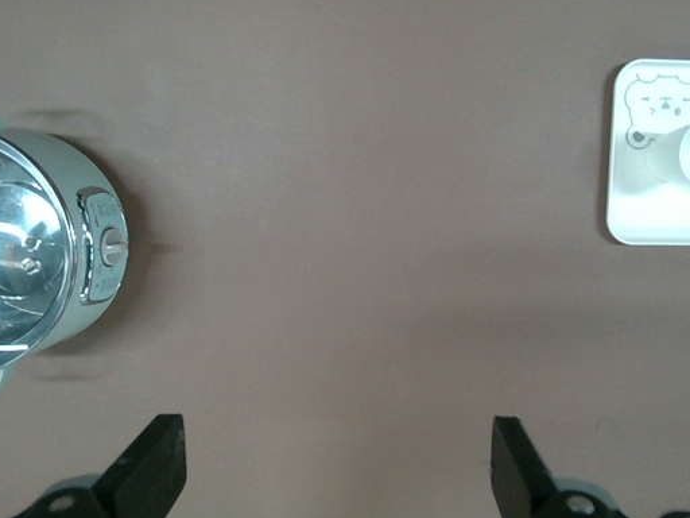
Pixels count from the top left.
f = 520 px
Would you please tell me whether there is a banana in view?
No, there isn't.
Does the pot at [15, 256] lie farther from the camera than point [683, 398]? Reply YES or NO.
NO
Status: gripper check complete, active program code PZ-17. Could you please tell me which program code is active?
The active program code is PZ-17.
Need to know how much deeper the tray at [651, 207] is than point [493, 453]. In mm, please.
470
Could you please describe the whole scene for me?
The view looks down on a plain greyish-brown surface, with two black gripper fingers at the bottom edge. On the left is part of a pale rounded appliance with a clear lid and a control knob. On the right, partly cut off, is a white tray with rounded corners, a bear drawing and a white cylindrical object on it.
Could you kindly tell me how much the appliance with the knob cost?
I'm sorry, but I can't tell its price from a photo.
